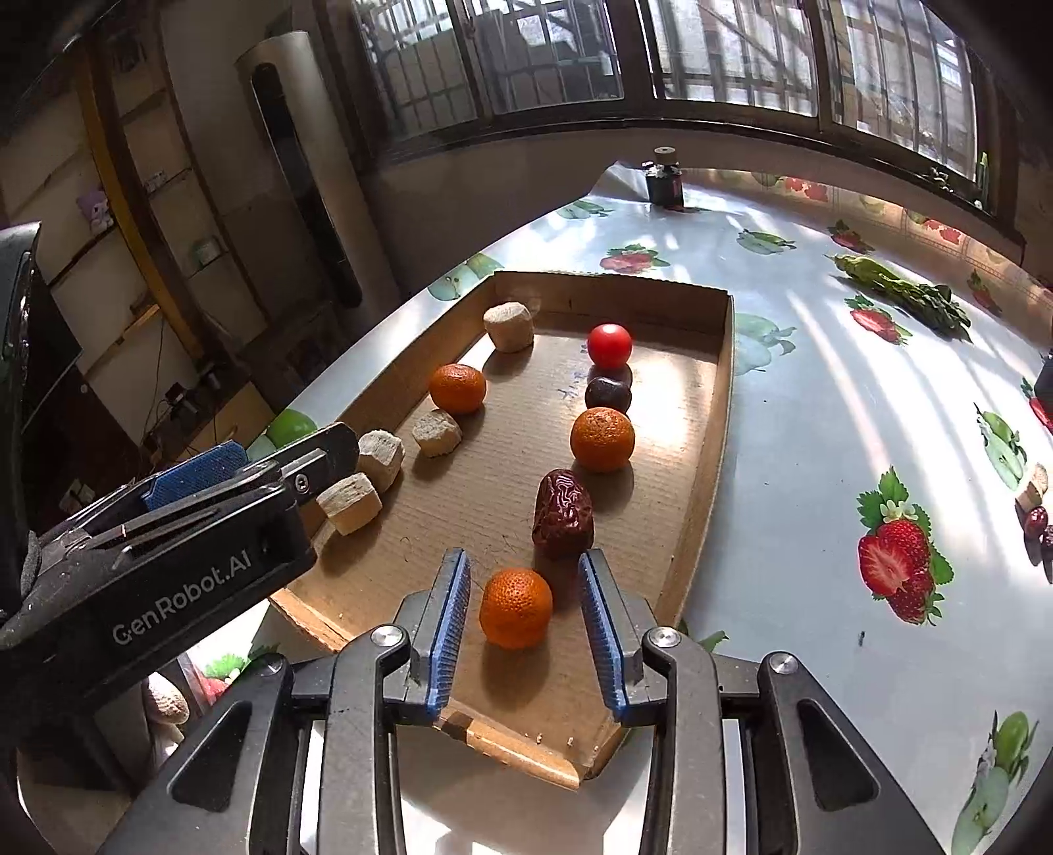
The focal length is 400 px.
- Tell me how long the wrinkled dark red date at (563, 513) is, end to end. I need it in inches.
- 1.6 inches.
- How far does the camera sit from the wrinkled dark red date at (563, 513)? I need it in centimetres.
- 16.5 centimetres.
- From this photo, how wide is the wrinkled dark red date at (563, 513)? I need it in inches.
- 1.0 inches.
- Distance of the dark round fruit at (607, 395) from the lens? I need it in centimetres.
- 21.6 centimetres.
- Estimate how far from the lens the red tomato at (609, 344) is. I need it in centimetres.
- 24.1 centimetres.
